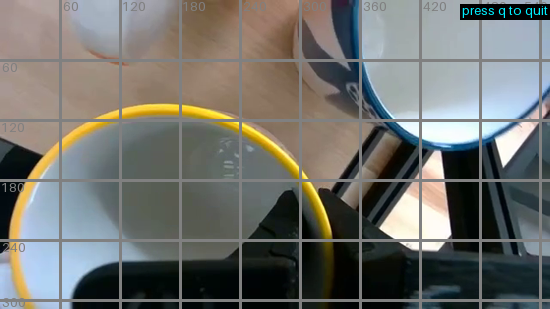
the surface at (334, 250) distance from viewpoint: 2.8 inches
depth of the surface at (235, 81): 7.3 inches
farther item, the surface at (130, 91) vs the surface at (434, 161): The surface at (434, 161)
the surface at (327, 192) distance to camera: 4.2 inches
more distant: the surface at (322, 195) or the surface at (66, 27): The surface at (66, 27)
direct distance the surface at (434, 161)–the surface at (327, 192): 9.0 inches
